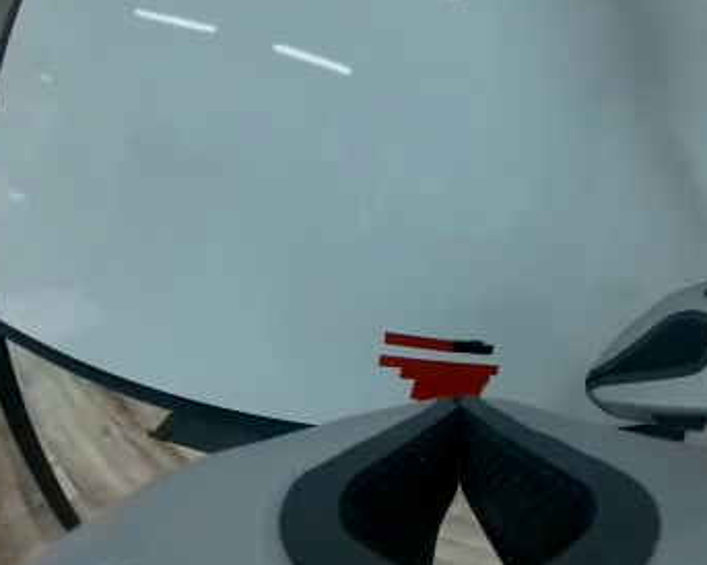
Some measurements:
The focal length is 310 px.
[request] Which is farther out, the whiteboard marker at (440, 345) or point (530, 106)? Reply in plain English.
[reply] The more distant is the whiteboard marker at (440, 345).
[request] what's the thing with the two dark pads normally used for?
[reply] gripping and picking things up
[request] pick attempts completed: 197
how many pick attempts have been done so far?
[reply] 197 pick attempts have been completed.
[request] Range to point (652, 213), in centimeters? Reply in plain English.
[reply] About 19.7 centimeters from the camera.
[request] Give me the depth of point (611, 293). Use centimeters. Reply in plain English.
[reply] 22.5 centimeters, roughly.
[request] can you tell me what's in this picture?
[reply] a gripper with dark fingertips is at the edge of a shiny white surface with some red items on it, with another gripper on the right and a wood-look floor below.
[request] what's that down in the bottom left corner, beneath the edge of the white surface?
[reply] a wood-look floor
